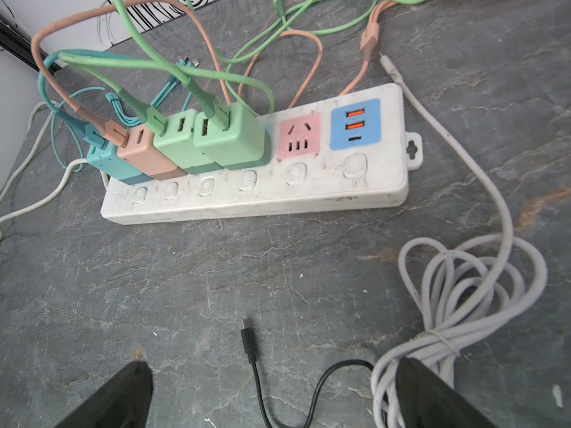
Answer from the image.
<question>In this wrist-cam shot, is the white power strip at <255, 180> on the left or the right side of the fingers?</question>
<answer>left</answer>
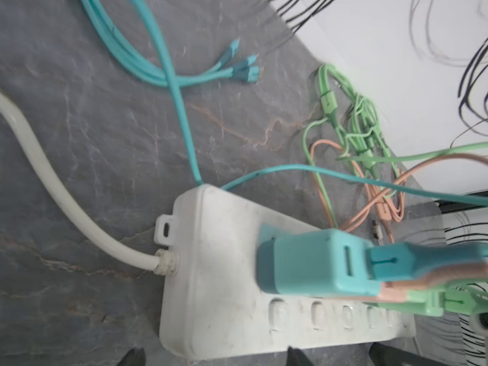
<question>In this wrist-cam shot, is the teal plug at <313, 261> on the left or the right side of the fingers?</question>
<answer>right</answer>
